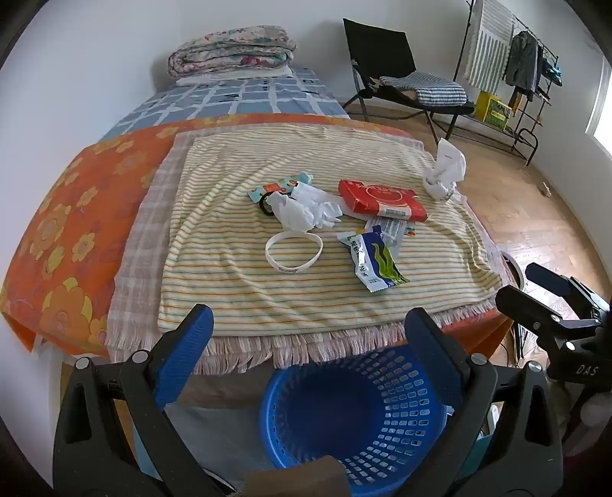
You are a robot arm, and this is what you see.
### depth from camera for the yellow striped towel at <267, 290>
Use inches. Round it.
roughly 10 in

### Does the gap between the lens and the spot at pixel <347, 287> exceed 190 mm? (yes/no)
yes

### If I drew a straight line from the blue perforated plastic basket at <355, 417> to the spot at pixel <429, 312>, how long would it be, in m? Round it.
roughly 0.31 m

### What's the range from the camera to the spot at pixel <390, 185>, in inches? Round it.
roughly 17 in

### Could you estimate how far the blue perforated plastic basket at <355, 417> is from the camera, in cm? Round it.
roughly 38 cm

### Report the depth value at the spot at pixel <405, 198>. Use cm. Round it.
roughly 36 cm

